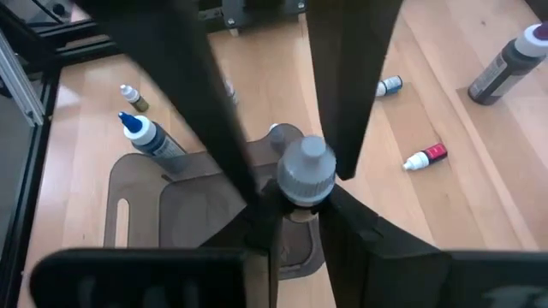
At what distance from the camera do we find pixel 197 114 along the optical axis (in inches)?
2.58

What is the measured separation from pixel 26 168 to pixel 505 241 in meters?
0.599

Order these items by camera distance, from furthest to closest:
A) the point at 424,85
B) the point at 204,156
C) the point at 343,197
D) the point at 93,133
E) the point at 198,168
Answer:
the point at 93,133 > the point at 424,85 > the point at 198,168 > the point at 204,156 > the point at 343,197

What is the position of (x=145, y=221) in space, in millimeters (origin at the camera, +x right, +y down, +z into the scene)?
(-152, 80, 328)

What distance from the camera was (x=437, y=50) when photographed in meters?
0.378

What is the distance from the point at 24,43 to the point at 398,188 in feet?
1.838

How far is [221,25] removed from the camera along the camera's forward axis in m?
0.434

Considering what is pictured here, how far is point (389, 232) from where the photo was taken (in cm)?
6.8

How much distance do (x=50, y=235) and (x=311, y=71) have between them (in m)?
0.403

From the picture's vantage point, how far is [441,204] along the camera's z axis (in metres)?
0.301

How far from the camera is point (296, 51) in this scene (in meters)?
0.408

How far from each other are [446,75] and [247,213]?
38.7 centimetres

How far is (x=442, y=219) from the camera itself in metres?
0.295

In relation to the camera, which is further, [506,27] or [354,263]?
[506,27]

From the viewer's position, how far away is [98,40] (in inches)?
17.81

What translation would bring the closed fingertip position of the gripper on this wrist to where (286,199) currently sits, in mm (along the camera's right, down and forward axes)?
(-6, -3, -17)

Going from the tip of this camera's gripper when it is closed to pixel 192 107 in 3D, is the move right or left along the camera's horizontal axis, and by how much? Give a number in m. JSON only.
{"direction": "left", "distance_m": 0.030}

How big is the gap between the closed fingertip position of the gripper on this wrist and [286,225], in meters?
0.213

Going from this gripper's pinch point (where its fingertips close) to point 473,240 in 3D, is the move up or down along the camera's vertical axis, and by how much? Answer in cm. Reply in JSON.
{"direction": "down", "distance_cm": 7.1}

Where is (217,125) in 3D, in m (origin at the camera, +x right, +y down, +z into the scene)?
(-0.014, -0.007, 0.068)

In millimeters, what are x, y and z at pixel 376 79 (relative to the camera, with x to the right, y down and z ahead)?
(25, -18, 67)

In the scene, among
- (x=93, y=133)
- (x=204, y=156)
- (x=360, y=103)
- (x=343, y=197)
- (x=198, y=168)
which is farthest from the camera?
(x=93, y=133)

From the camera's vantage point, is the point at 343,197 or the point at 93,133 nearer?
the point at 343,197

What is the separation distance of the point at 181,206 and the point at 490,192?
35.1 cm

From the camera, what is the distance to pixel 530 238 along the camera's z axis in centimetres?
27.8

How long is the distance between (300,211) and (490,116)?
0.353m

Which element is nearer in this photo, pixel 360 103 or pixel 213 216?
pixel 360 103
